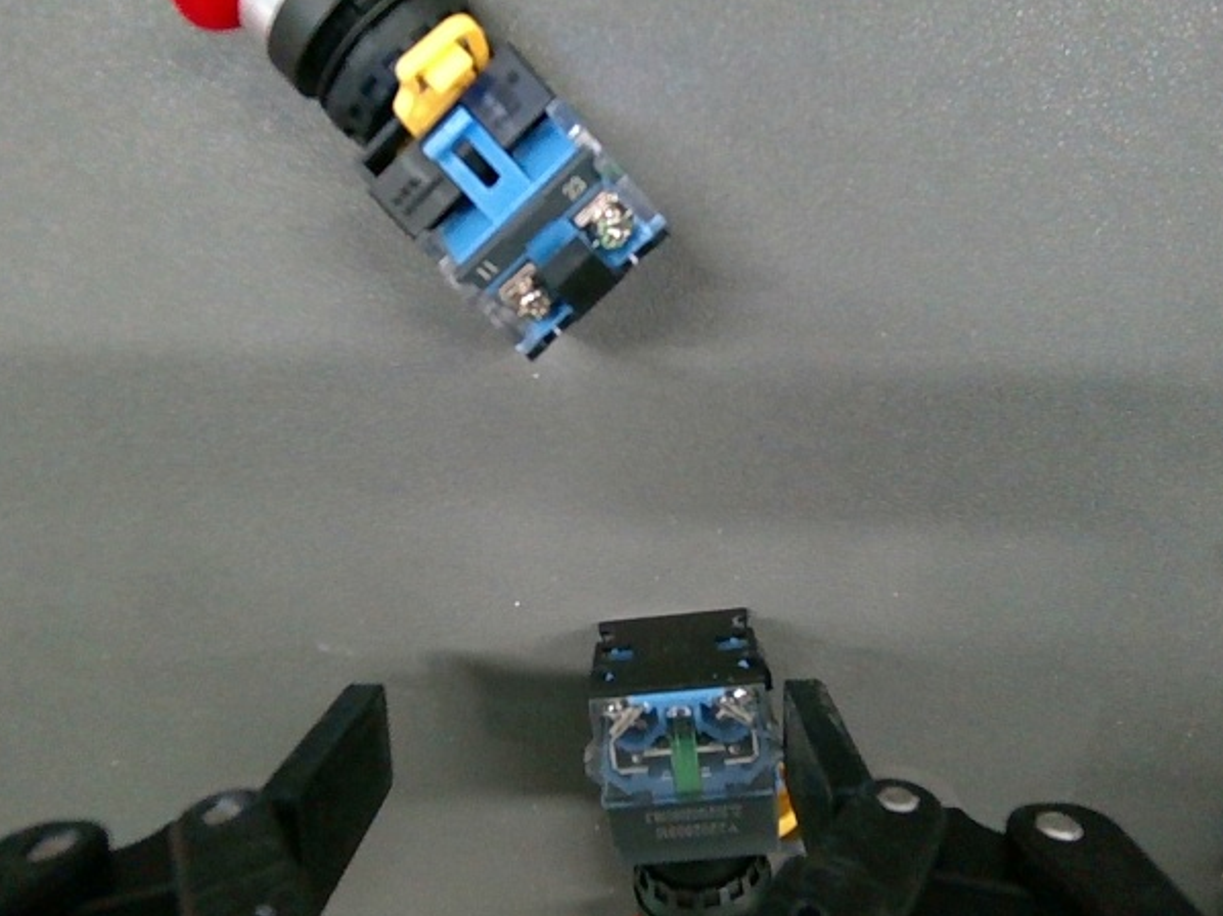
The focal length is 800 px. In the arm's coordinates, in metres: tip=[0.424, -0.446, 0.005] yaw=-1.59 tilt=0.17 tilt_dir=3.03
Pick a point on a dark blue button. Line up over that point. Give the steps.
Dark blue button: pixel (677, 753)
Spot straight below the gripper: (588, 743)
Gap right in the picture ≈ 0.018 m
Gap up in the picture ≈ 0.009 m
Picture right, in the arm's axes = (cos(yaw), sin(yaw)) = (cos(-1.59), sin(-1.59)) = (-0.019, -1.000)
Picture up, in the arm's axes = (-sin(yaw), cos(yaw)) = (1.000, -0.019)
Move = gap right × picture right + gap up × picture up = 0.018 × (-0.019, -1.000) + 0.009 × (1.000, -0.019) = (0.009, -0.018) m
New position = tip + move = (0.424, -0.446) + (0.009, -0.018) = (0.433, -0.464) m
Distance to move = √(0.009² + (-0.018)²) = 0.02012 m
Already lined up (within 0.02 m)? 0.02012 ≥ 0.02, so no
